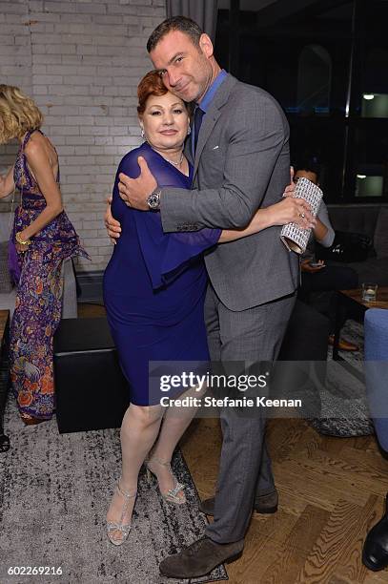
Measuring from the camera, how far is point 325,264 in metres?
4.86

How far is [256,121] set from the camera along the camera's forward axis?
5.68 feet

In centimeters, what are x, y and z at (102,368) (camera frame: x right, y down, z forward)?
(-45, 37, 291)

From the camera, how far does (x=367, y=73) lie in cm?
645

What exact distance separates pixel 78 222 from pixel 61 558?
3.74m

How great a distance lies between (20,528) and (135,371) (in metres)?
0.79

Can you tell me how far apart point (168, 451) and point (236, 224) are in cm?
111

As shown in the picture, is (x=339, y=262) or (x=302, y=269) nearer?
(x=302, y=269)

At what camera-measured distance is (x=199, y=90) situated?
189 cm

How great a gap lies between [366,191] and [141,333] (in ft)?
17.0

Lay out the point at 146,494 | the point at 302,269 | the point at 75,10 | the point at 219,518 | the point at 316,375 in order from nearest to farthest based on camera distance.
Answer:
the point at 219,518, the point at 146,494, the point at 316,375, the point at 302,269, the point at 75,10

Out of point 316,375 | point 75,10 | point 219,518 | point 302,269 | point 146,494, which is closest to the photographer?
point 219,518

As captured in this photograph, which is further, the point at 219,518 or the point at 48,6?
the point at 48,6

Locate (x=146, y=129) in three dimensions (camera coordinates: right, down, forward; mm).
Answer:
(-154, -526, 1932)

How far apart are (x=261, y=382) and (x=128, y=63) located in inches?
160

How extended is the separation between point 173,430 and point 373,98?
5.27 m

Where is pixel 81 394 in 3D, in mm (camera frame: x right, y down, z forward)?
(-555, 506, 2945)

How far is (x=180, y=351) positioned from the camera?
7.07 feet

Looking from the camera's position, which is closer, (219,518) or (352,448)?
(219,518)

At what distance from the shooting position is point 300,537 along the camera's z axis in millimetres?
2273

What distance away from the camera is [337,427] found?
3084 millimetres

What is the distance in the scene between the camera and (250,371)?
77.9 inches

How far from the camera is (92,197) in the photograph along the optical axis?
5488 mm
